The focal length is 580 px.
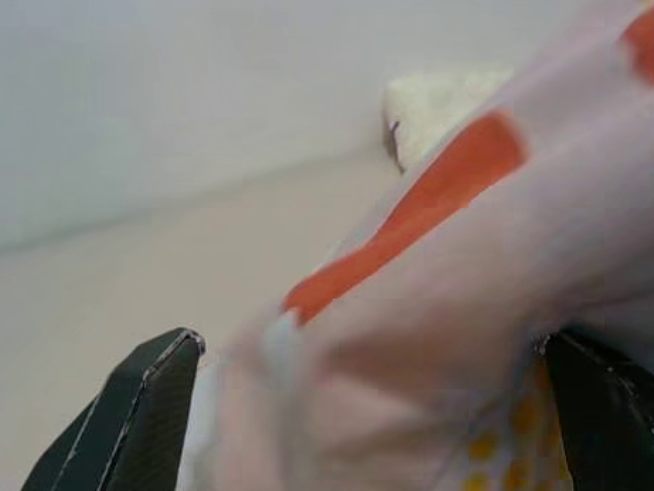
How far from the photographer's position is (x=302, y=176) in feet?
3.021

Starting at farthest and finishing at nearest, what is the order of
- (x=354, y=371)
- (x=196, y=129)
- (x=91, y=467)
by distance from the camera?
(x=196, y=129) > (x=354, y=371) > (x=91, y=467)

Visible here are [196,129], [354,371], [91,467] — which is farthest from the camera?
[196,129]

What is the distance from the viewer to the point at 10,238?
33.47 inches

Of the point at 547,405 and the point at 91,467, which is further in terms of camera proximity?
the point at 547,405

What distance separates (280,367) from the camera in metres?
0.111

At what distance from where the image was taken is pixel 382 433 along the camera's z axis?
0.099m

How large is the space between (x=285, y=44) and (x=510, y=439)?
0.823 metres

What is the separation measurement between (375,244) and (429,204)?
0.039 ft

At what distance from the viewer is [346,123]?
0.924 m

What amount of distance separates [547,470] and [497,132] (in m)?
0.062

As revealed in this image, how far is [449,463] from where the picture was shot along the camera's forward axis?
0.332 ft

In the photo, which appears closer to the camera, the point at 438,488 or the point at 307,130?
the point at 438,488

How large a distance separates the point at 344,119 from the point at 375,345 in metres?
0.855

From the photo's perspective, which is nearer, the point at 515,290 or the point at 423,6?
the point at 515,290

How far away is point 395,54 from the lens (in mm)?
911

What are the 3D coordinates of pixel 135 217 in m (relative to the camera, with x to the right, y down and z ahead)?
(-0.286, -0.042, 0.869)

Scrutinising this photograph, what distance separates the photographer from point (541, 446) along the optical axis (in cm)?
10.2

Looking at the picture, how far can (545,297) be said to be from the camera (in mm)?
83

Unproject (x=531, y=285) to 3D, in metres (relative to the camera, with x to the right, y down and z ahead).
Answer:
(0.029, 0.006, 0.082)

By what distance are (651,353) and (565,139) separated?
3.5cm

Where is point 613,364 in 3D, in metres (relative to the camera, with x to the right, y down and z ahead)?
(0.042, 0.018, 0.084)

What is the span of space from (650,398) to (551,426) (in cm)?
2.6
